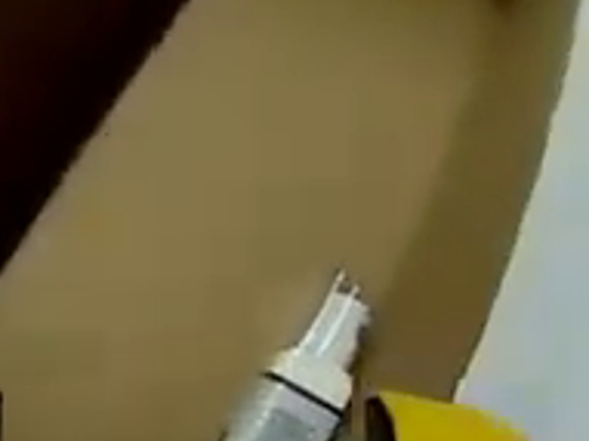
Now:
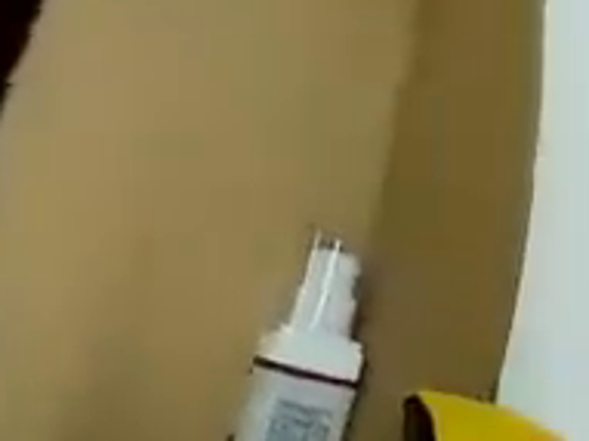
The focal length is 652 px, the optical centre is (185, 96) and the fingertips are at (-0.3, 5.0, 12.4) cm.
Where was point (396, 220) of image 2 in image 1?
[404, 290]
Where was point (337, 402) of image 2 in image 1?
[323, 423]
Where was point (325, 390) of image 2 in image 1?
[315, 410]
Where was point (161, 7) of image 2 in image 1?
[248, 77]
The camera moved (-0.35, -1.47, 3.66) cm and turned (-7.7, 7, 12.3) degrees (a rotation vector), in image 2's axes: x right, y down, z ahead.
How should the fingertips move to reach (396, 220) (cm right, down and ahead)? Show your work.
In image 1: (404, 290)
Lens distortion: large, but it mostly cancels out here
Without the rotation = (404, 290) rotated by (7.7, -7, -12.3) degrees = (339, 154)
Parallax in y = 154 - 220 = -66 px
Pixels from centre = 154 - 96 = 58 px
Depth = (focal length * move down - pixels from centre * move ahead) / parallax = (652 * (-1.47) - 58 * 3.66) / (-66) = (-958.44 - 212.28) / (-66) = -1170.72 / (-66) = 17.7 cm
Right of the camera ~ 6.0 cm
Down from the camera ~ 3.5 cm
From the fingertips = (right, down, depth) - fingertips = (6.0, 3.5, 17.7) - (-0.3, 5.0, 12.4) = (6.3, -1.5, 5.3) cm
Between the fingers? no
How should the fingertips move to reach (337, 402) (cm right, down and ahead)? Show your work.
In image 1: (323, 423)
Lens distortion: large, but it mostly cancels out here
Without the rotation = (323, 423) rotated by (7.7, -7, -12.3) degrees = (289, 289)
Parallax in y = 289 - 402 = -113 px
Pixels from centre = 289 - 96 = 193 px
Depth = (focal length * move down - pixels from centre * move ahead) / parallax = (652 * (-1.47) - 193 * 3.66) / (-113) = (-958.44 - 706.38) / (-113) = -1664.82 / (-113) = 14.7 cm
Right of the camera ~ 3.8 cm
Down from the camera ~ 7.6 cm
From the fingertips = (right, down, depth) - fingertips = (3.8, 7.6, 14.7) - (-0.3, 5.0, 12.4) = (4.1, 2.6, 2.3) cm
Between the fingers? no
